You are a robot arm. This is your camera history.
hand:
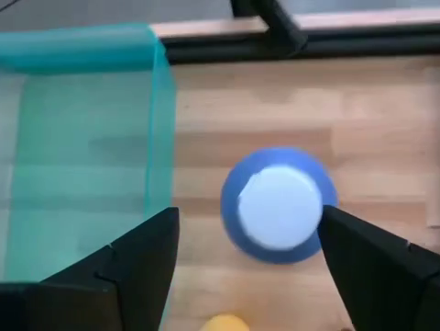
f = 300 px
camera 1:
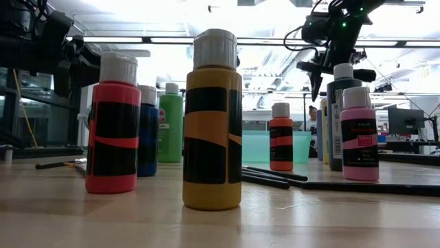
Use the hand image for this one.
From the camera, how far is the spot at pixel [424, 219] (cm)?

22.9

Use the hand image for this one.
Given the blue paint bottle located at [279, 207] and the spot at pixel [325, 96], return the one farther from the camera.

spot at pixel [325, 96]

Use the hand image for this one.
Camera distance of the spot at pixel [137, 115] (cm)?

28.1

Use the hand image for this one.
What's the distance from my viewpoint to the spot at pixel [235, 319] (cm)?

24.6

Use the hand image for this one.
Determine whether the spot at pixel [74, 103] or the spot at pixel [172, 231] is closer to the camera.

spot at pixel [172, 231]

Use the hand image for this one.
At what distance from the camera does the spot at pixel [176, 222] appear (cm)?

9.8

